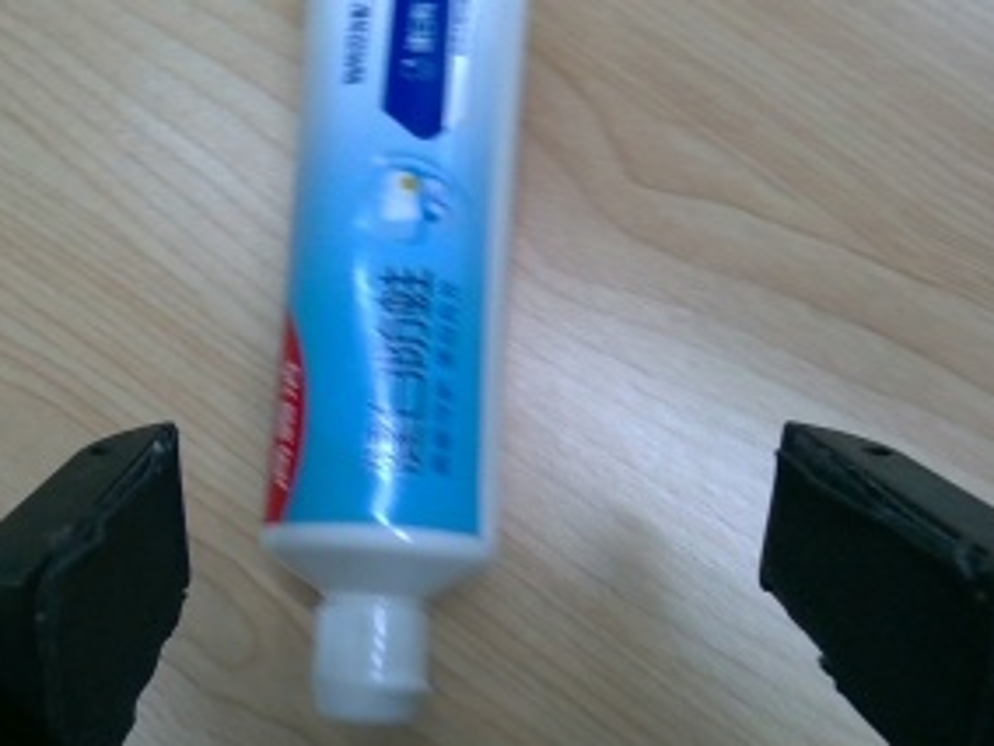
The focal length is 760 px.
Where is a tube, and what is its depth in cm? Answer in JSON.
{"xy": [393, 334], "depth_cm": 11.5}
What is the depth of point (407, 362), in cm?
11.4
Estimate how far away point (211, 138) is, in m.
0.165
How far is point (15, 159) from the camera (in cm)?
16.8
